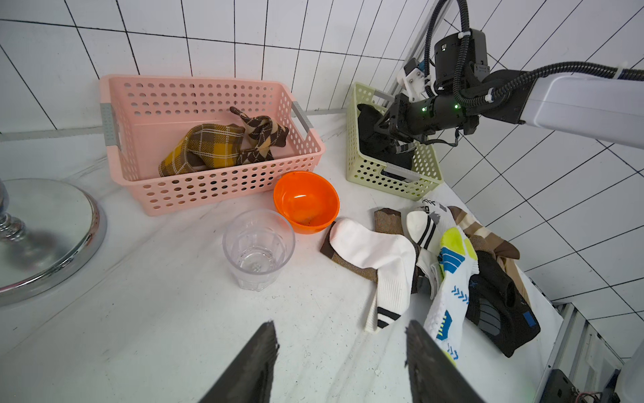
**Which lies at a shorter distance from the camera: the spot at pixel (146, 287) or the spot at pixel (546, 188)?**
the spot at pixel (146, 287)

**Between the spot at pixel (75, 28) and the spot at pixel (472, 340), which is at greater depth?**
the spot at pixel (472, 340)

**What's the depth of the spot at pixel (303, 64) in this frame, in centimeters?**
approximately 53.2 cm

